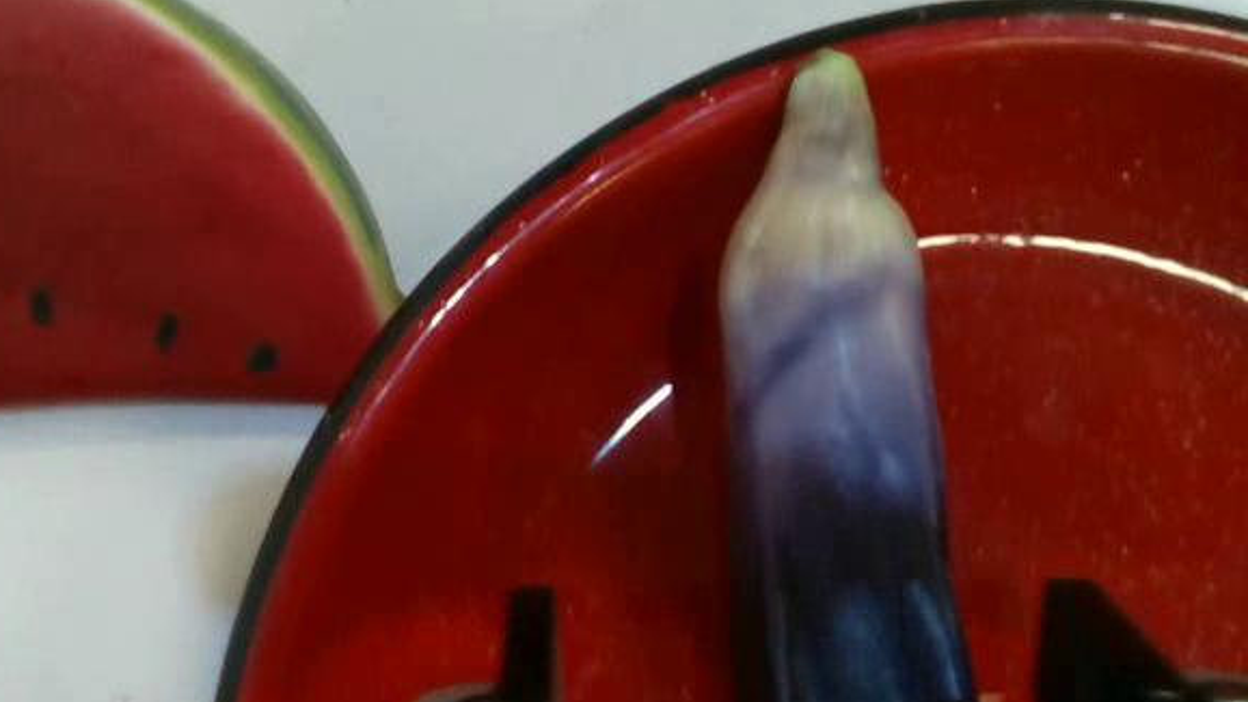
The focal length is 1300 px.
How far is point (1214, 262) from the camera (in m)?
0.219
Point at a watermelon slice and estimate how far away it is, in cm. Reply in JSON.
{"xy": [61, 212], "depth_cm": 19.9}
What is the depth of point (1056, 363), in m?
0.221
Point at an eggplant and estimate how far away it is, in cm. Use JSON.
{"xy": [830, 385], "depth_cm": 18.6}
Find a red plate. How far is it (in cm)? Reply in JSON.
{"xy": [450, 538], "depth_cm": 21.1}
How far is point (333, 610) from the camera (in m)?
0.194
